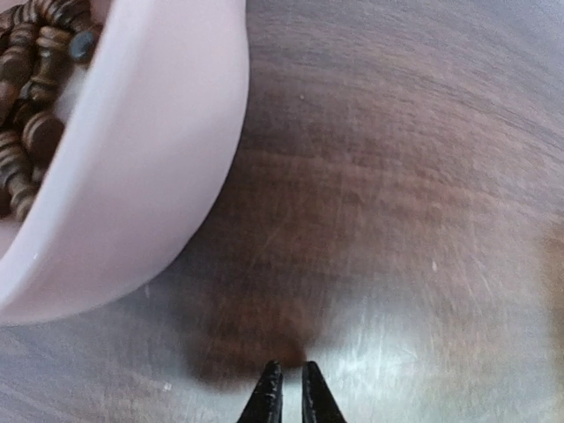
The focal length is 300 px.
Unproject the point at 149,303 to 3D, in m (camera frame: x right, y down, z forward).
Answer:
(-0.049, 0.029, 0.093)

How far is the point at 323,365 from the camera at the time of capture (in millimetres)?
100

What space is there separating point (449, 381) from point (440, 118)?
0.359ft

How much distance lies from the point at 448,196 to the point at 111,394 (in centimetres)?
15.7

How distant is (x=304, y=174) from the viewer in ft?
0.302

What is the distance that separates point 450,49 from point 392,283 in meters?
0.092

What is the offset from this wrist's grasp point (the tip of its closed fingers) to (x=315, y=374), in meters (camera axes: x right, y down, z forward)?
(0.006, -0.006, -0.012)

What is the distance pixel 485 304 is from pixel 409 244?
48 mm

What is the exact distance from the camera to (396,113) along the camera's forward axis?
9.2 centimetres

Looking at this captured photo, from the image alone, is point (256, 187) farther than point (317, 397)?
Yes

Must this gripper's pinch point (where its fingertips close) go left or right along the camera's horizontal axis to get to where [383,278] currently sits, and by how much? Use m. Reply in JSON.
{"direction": "right", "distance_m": 0.031}

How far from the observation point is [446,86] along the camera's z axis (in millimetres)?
92

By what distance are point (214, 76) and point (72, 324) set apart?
10.7 centimetres

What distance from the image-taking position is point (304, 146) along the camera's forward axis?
91 millimetres

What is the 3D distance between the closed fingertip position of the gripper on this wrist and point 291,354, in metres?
0.007

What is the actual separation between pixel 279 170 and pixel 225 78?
0.110 feet

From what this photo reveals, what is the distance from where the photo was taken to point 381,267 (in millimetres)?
97

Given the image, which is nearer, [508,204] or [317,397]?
[317,397]

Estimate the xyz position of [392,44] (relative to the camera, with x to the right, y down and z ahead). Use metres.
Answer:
(0.036, -0.063, 0.089)

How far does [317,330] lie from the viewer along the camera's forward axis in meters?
0.098

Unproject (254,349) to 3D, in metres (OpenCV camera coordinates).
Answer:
(-0.013, 0.045, 0.097)

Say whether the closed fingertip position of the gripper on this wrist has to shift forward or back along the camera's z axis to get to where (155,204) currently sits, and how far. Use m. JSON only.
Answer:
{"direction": "back", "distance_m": 0.032}

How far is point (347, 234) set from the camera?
95 mm

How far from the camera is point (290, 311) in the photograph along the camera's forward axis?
9.6cm
